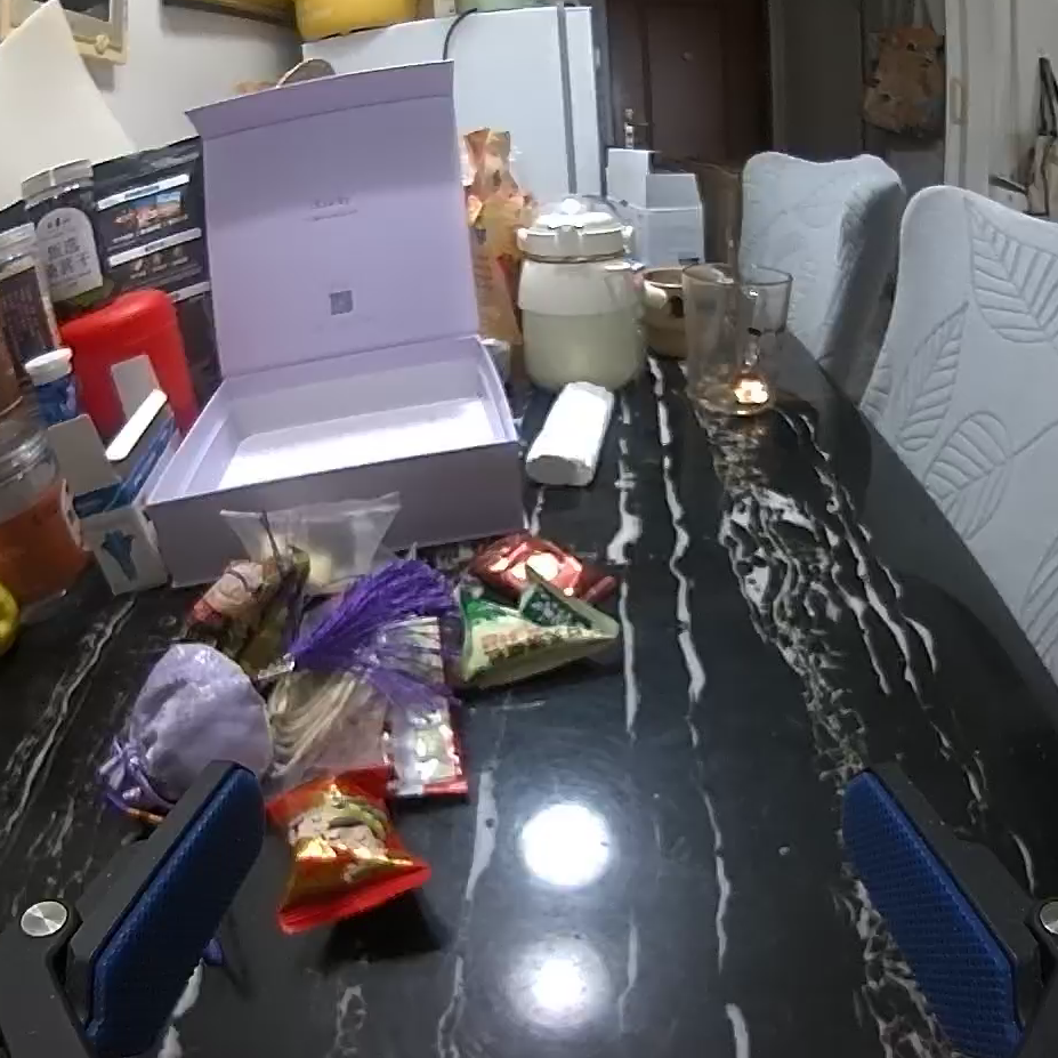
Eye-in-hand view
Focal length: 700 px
I'm trying to figure out if the red snack packet near x=349, y=864 or the lilac gift box near x=362, y=379 is closer to the camera. Which?
=> red snack packet
How much length does the green packet near x=521, y=643 have? I need it in inches. Digits only.
=> 2.5
quick check: the white jar near x=578, y=287 or the green packet near x=521, y=643 closer to cam?
=> green packet
